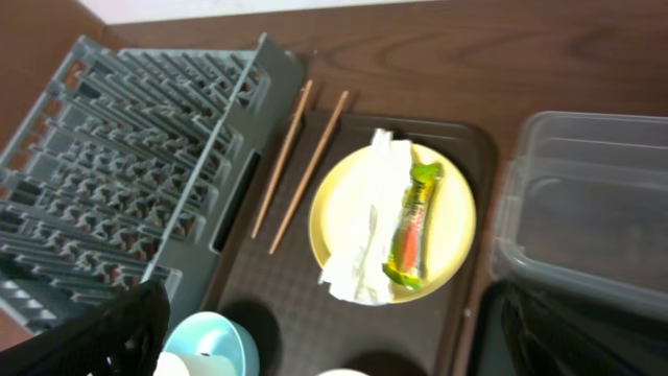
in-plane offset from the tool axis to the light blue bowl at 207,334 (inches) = left 6.0; down 10.3
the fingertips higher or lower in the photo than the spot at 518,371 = higher
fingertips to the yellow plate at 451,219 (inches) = 11.4
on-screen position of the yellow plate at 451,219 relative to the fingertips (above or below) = above
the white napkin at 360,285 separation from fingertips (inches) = 10.9
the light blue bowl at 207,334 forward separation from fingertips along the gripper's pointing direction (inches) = 8.8
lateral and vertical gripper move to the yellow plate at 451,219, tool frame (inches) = right 4.9; down 4.3
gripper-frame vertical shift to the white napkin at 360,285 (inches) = down 6.9
